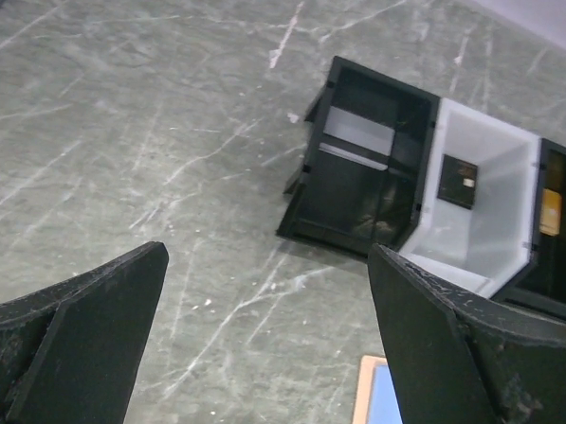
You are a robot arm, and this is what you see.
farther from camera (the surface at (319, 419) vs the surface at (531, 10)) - the surface at (531, 10)
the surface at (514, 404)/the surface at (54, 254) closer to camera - the surface at (514, 404)
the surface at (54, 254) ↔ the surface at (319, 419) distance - 30.1cm
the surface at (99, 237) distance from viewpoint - 35.5cm
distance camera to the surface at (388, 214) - 39.3cm
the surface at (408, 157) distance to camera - 38.6cm
